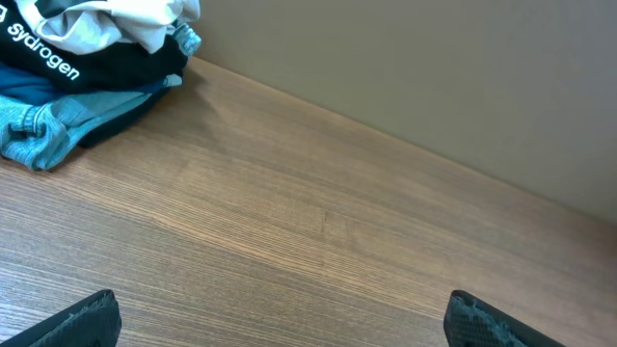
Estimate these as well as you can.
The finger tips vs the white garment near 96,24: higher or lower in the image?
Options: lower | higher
lower
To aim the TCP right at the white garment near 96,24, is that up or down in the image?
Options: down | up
up
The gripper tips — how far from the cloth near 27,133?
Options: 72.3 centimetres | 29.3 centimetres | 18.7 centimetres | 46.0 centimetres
29.3 centimetres
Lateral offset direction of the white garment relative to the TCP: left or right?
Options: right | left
left
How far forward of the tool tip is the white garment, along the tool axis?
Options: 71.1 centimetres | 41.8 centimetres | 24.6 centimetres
24.6 centimetres
